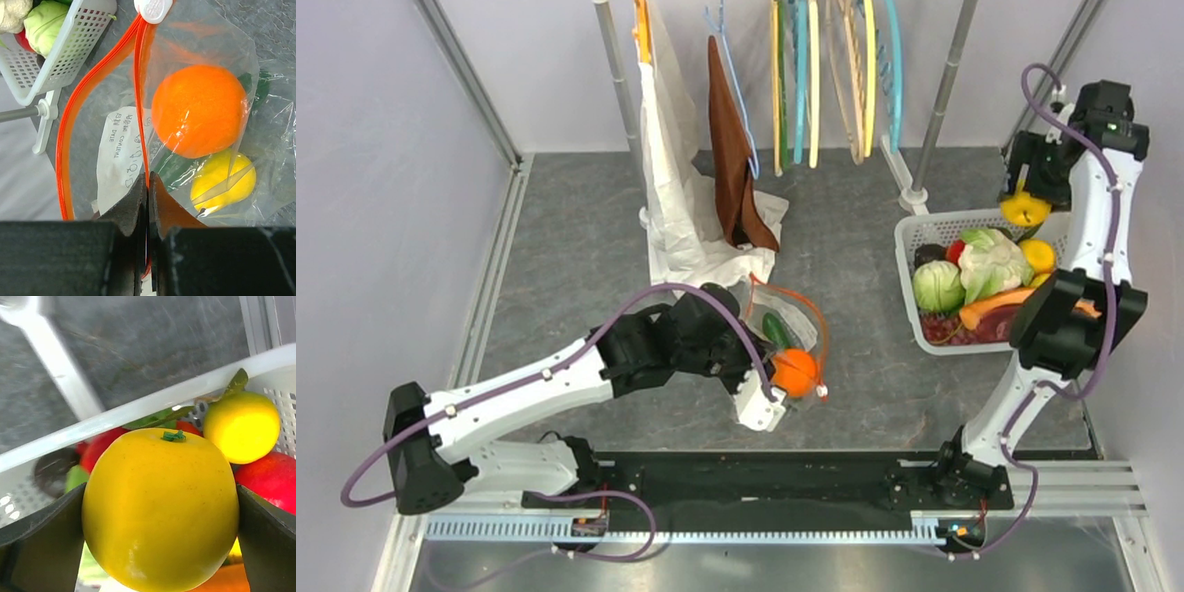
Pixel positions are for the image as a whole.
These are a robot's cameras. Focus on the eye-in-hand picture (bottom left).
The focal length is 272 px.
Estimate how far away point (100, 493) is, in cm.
11.4
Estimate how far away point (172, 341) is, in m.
0.310
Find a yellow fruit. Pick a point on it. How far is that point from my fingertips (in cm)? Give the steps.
Where the fingertips would meet: at (161, 493), depth ≈ 14.9 cm
Yellow fruit: at (152, 531), depth ≈ 10.3 cm
Ahead = object depth - fingertip depth = 10.3 - 14.9 = -4.6 cm
Right of the fingertips ≈ -0.3 cm
Down from the fingertips ≈ 0.8 cm
Straight-line distance = sqrt(ahead^2 + right^2 + down^2) = sqrt((-4.6)^2 + (-0.3)^2 + 0.8^2) = 4.7 cm
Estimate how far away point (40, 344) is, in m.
0.298
